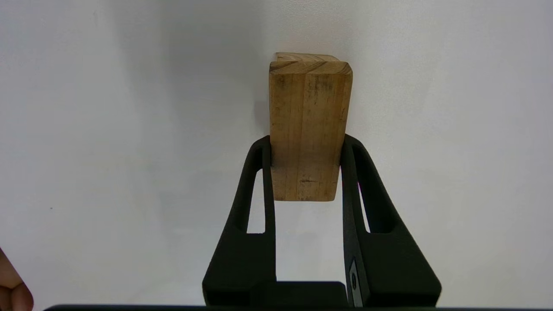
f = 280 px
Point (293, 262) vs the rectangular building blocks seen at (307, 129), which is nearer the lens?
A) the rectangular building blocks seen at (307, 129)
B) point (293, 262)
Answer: A)
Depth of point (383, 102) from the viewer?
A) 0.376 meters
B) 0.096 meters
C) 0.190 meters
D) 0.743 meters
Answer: C)
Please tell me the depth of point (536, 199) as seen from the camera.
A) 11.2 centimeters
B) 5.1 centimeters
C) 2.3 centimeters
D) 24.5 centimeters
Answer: D)
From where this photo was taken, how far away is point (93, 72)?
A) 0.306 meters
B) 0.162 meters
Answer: B)
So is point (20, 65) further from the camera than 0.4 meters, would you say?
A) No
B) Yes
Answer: A)
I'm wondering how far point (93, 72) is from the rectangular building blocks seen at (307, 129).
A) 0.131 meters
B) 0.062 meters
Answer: A)
